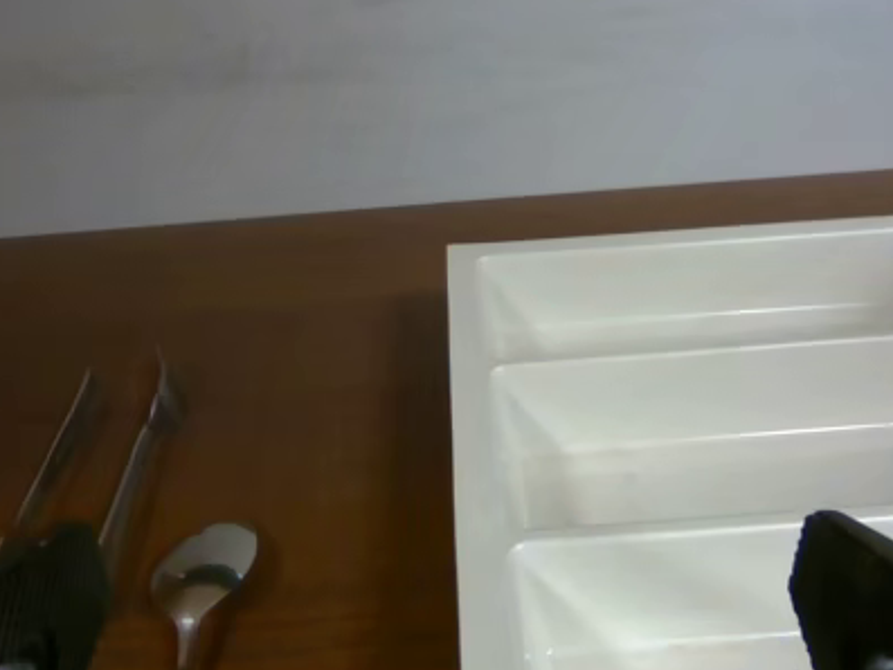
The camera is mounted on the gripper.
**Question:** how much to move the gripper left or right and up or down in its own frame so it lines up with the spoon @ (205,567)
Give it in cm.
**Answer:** 10.4 cm to the left, then 16.4 cm down

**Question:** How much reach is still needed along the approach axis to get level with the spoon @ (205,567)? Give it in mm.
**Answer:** around 153 mm

